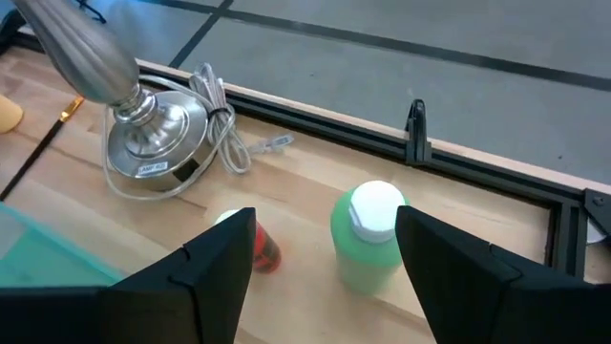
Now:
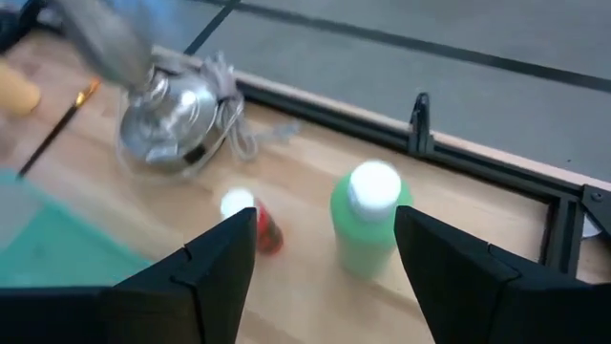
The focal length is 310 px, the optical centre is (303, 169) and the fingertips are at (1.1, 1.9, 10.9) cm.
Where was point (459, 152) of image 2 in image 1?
[458, 159]
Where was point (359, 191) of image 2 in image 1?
[358, 205]
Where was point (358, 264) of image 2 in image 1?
[360, 281]
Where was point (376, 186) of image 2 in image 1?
[375, 198]
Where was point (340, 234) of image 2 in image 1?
[340, 250]
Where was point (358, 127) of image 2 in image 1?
[354, 136]
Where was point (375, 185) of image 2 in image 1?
[374, 198]
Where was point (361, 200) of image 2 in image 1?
[360, 216]
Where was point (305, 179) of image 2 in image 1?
[302, 192]
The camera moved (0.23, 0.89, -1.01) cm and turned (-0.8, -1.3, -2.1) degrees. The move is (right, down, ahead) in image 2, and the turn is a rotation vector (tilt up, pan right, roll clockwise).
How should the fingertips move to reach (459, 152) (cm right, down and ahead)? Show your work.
Match in image 1: (458, 159)
Lens distortion: small
Without the rotation = (458, 159) rotated by (0.8, 1.3, 2.1) degrees = (467, 160)
Parallax in x = 467 − 459 = 8 px, too small to triangulate
Depth ≈ 32.3 cm
Right of the camera = (x − centre x) × depth ÷ focal length = (459 − 303) × 32.3 ÷ 310 = 16.3 cm
Down from the camera = (y − centre y) × depth ÷ focal length = (152 − 169) × 32.3 ÷ 310 = -1.8 cm
From the fingertips = (right, down, depth) − fingertips = (16.3, -1.8, 32.3) − (1.1, 1.9, 10.9) = (15.2, -3.7, 21.4) cm
Between the fingers? no
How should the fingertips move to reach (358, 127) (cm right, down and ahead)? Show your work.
Match in image 1: (354, 136)
Lens distortion: small
Without the rotation = (354, 136) rotated by (0.8, 1.3, 2.1) degrees = (363, 134)
Parallax in y = 134 − 127 = 7 px, too small to triangulate
Depth ≈ 35.5 cm
Right of the camera = (x − centre x) × depth ÷ focal length = (358 − 303) × 35.5 ÷ 310 = 6.3 cm
Down from the camera = (y − centre y) × depth ÷ focal length = (127 − 169) × 35.5 ÷ 310 = -4.8 cm
From the fingertips = (right, down, depth) − fingertips = (6.3, -4.8, 35.5) − (1.1, 1.9, 10.9) = (5.2, -6.7, 24.6) cm
Between the fingers? no
